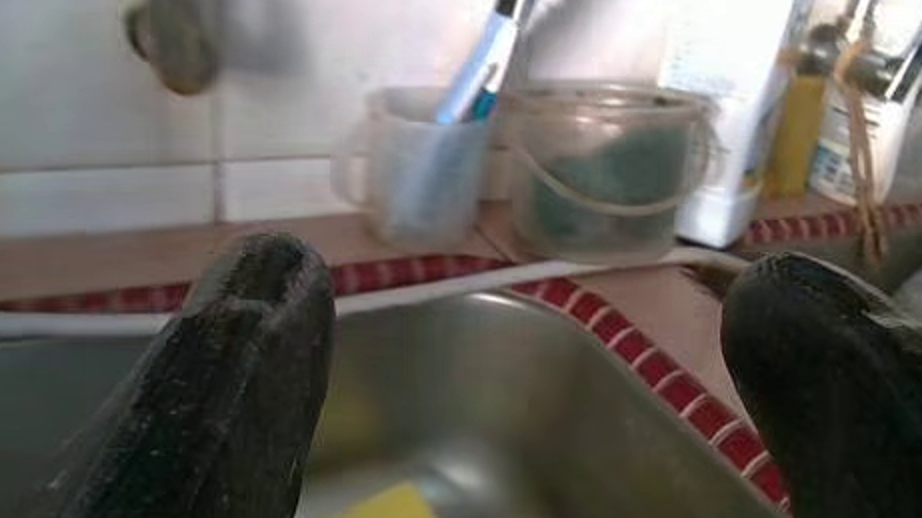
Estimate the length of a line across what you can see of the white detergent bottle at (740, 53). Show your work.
Physical size ≈ 7.6 cm
Edge pixels: (669, 32), (790, 68)
Apparent size = √((790 - 669)² + (68 - 32)²) = 126 px
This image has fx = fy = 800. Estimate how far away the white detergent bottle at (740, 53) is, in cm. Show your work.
Distance = focal length · physical size / apparent size = 800 · 7.6 / 126 = 48.3 cm
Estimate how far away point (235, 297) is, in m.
0.080
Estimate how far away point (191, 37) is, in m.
0.346
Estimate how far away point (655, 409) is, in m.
0.381
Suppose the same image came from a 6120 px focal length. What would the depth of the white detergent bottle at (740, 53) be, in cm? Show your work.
Distance = focal length · physical size / apparent size = 6120 · 7.6 / 126 = 369.1 cm
